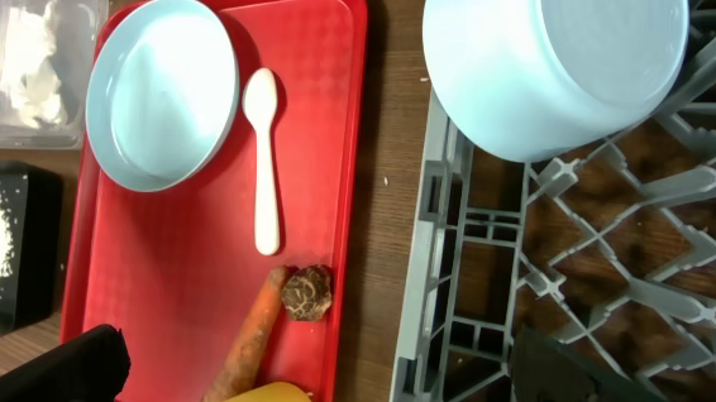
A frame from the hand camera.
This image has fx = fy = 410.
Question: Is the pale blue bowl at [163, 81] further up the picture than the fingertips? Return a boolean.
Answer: true

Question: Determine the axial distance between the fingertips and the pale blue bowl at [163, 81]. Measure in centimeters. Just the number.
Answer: 33.7

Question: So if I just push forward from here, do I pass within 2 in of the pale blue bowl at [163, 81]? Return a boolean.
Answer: false

